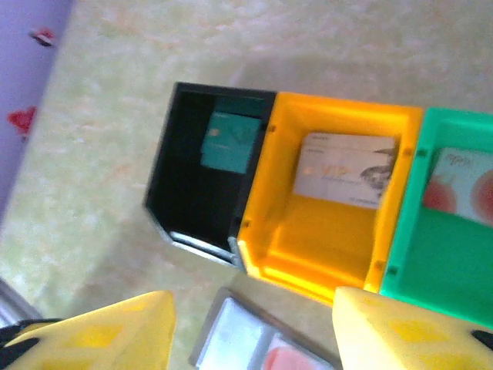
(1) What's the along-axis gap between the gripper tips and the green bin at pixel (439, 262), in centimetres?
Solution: 14.2 centimetres
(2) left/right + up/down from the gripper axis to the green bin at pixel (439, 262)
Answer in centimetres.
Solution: 16.8 centimetres to the right / 10.1 centimetres down
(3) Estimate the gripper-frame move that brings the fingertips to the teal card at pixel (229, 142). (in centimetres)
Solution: 2.5 centimetres to the left / 3.3 centimetres down / 28.2 centimetres forward
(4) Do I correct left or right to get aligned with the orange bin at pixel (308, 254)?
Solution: right
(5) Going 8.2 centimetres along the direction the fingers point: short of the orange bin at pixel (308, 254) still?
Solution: yes
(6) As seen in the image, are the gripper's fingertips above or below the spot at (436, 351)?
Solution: above
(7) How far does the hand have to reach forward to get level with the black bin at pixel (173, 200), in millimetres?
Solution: 246 millimetres
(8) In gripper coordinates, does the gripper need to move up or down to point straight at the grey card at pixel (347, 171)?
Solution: down
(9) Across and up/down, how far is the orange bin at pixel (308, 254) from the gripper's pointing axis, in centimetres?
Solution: 6.1 centimetres to the right / 12.6 centimetres down
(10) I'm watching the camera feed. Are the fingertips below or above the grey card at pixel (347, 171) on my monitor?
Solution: below
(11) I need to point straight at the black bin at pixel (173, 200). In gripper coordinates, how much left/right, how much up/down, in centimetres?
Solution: 9.1 centimetres to the left / 9.3 centimetres down
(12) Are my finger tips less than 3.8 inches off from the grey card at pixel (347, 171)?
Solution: no
